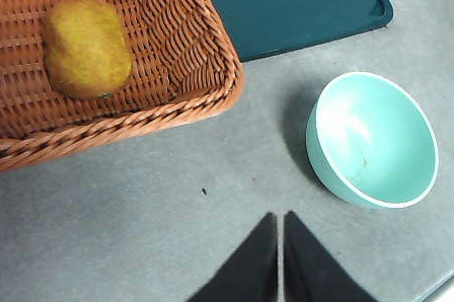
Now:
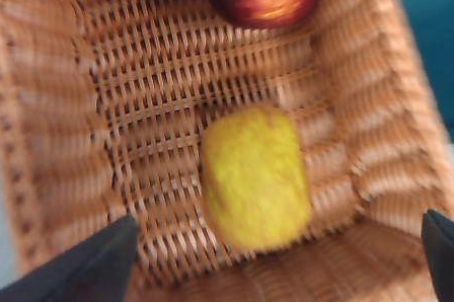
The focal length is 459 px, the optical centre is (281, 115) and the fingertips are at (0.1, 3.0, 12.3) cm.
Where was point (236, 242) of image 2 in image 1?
[74, 80]
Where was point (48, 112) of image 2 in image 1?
out of view
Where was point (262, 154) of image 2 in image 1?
[93, 18]
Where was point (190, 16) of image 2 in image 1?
out of view
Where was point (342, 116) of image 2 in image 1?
[156, 31]
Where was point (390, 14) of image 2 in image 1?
out of view
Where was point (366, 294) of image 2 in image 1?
[174, 104]
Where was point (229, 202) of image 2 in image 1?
[69, 47]
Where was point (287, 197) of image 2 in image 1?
[114, 48]
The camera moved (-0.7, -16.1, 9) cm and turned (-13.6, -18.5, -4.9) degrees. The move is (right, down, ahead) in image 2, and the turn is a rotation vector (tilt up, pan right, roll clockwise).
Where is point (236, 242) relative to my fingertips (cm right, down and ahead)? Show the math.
In image 1: (74, 80)
Lens distortion: small
Corrected for the turn = (74, 80) rotated by (13.6, 18.5, 4.9) degrees = (237, -38)
Parallax in y = -38 - 242 = -280 px
Pixels from centre = -38 - 115 = -153 px
Depth = (focal length * move down - pixels from centre * move ahead) / parallax = (459 * (-16.1) - (-153) * 9) / (-280) = (-7389.9 - (-1377)) / (-280) = -6012.9 / (-280) = 21.5 cm
Right of the camera = (x - centre x) * depth / focal length = (236 - 281) * 21.5 / 459 = -2.1 cm
Down from the camera = (y - centre y) * depth / focal length = (242 - 115) * 21.5 / 459 = 5.9 cm
From the fingertips = (right, down, depth) - fingertips = (-2.1, 5.9, 21.5) - (0.1, 3.0, 12.3) = (-2.2, 2.9, 9.2) cm
Between the fingers? no
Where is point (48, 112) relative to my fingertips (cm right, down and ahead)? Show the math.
In image 1: out of view, so can't triangulate
Estimated depth ≈ 21.7 cm
Right of the camera = (x - centre x) * depth / focal length = (48 - 281) * 21.7 / 459 = -11.0 cm
Down from the camera = (y - centre y) * depth / focal length = (112 - 115) * 21.7 / 459 = -0.1 cm
From the fingertips = (right, down, depth) - fingertips = (-11.0, -0.1, 21.7) - (0.1, 3.0, 12.3) = (-11.1, -3.1, 9.4) cm
Between the fingers? no
